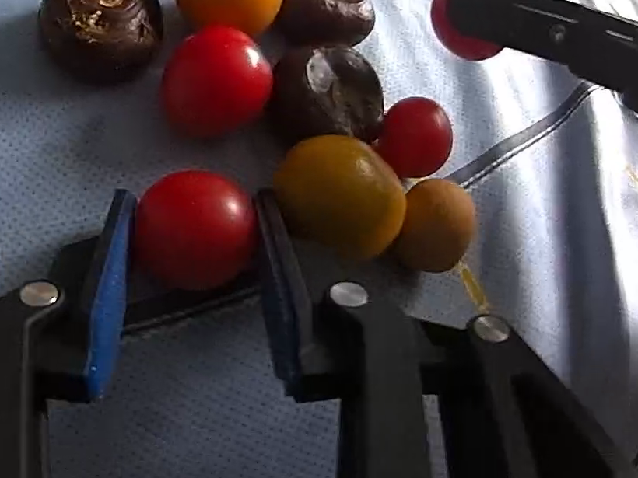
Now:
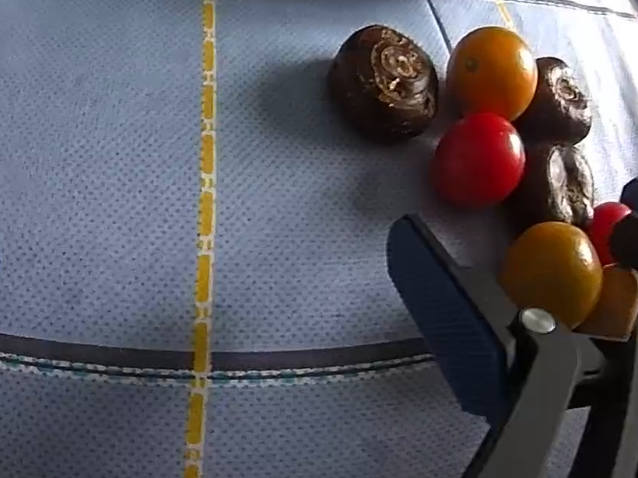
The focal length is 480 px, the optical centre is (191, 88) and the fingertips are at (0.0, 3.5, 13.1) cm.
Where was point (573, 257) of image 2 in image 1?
[350, 175]
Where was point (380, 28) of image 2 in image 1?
out of view
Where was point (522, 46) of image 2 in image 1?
out of view
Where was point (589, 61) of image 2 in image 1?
out of view
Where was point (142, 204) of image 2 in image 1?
out of view
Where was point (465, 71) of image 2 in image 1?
out of view
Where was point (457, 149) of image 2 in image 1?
[180, 74]
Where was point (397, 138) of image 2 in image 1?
[119, 76]
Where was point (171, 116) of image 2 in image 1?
out of view
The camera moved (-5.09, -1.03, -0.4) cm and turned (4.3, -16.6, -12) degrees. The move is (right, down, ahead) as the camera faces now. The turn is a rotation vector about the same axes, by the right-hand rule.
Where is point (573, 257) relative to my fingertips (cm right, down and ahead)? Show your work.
Match in image 1: (350, 175)
Lens distortion: too large to triangulate
Depth by eye ≈ 10.2 cm
Right of the camera ≈ 11.3 cm
Down from the camera ≈ 5.1 cm
From the fingertips = (right, down, depth) − fingertips = (11.3, 5.1, 10.2) − (0.0, 3.5, 13.1) = (11.3, 1.6, -2.9) cm
Between the fingers? no
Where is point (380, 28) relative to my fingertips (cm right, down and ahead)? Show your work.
Match in image 1: out of view, so can't triangulate
Depth by eye ≈ 16.7 cm
Right of the camera ≈ 7.0 cm
Down from the camera ≈ -2.2 cm
From the fingertips = (right, down, depth) − fingertips = (7.0, -2.2, 16.7) − (0.0, 3.5, 13.1) = (7.0, -5.7, 3.6) cm
Between the fingers? no
